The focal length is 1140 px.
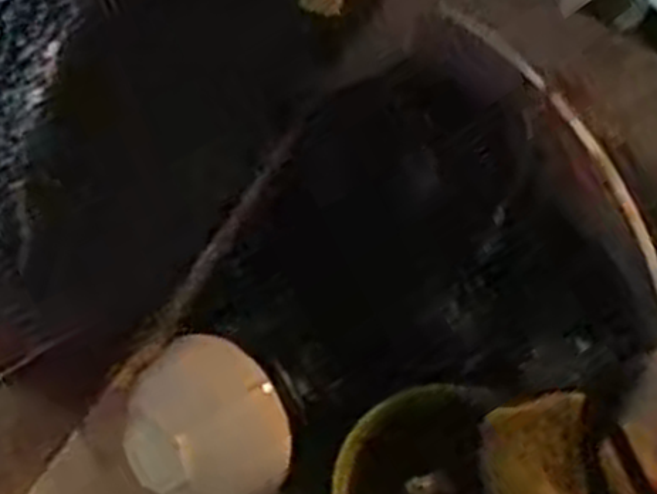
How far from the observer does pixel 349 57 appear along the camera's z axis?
76.3cm

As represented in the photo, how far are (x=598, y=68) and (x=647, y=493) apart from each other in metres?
0.35

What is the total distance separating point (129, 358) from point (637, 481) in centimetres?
34.2

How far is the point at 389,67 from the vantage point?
763 mm

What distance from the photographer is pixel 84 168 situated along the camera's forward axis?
2.515 ft

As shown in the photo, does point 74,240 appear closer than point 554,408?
No

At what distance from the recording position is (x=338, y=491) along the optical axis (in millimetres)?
693

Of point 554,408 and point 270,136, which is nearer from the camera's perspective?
point 554,408

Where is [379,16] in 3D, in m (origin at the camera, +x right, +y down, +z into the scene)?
(0.034, -0.152, 0.760)

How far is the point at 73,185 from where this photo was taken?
2.518ft

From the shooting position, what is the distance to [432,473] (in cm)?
69.7

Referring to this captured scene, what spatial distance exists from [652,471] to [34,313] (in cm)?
40.8

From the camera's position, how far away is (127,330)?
0.78 meters

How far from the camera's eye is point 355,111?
771mm

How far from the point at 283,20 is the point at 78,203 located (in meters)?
0.18

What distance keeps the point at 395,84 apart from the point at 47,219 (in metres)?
0.25

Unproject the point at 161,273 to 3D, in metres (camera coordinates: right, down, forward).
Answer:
(-0.115, 0.018, 0.782)

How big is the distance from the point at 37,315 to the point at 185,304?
9.8cm

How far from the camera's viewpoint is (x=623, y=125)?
2.694 feet

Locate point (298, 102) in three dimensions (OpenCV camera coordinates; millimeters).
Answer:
(-20, -97, 771)
